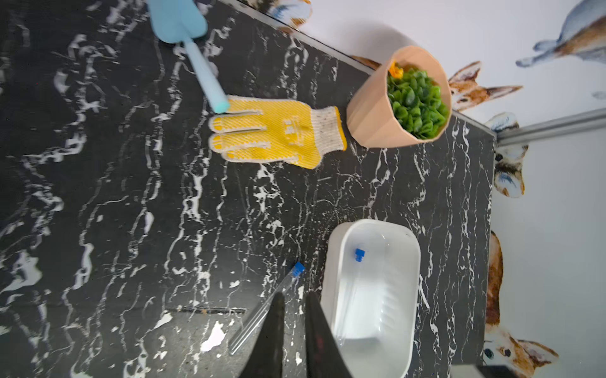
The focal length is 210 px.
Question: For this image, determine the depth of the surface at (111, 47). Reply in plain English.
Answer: 285 mm from the camera.

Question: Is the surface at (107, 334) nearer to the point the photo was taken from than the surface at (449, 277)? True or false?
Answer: True.

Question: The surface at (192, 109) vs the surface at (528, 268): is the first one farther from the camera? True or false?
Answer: False.

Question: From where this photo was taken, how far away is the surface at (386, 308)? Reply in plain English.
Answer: 401 mm from the camera.

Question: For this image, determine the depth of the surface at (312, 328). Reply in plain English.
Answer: It's roughly 72 mm from the lens.

